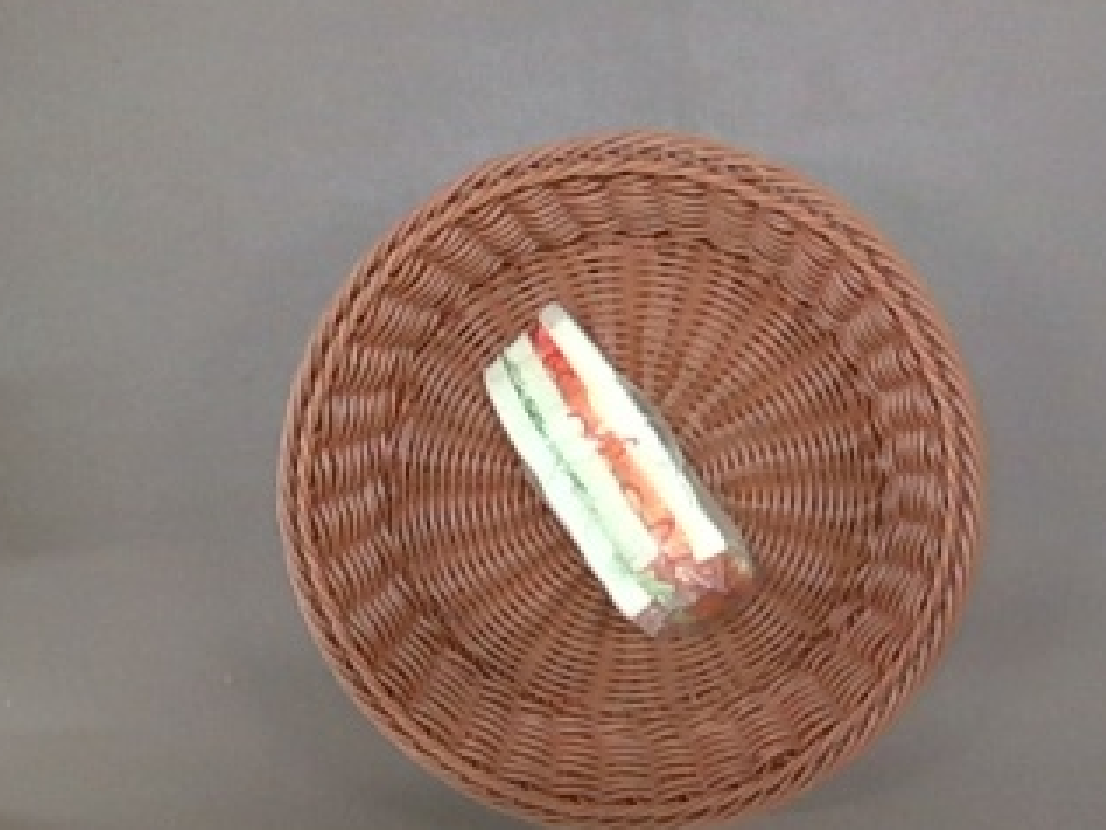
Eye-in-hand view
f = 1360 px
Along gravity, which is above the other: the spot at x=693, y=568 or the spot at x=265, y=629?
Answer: the spot at x=693, y=568
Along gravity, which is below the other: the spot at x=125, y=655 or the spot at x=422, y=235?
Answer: the spot at x=125, y=655
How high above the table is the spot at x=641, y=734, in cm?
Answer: around 1.9 centimetres
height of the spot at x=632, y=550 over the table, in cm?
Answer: around 12.0 centimetres
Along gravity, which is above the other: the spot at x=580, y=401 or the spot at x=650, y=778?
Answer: the spot at x=580, y=401
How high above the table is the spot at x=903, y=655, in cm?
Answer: around 4.9 centimetres
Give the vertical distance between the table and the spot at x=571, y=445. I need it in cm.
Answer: around 8.2 centimetres
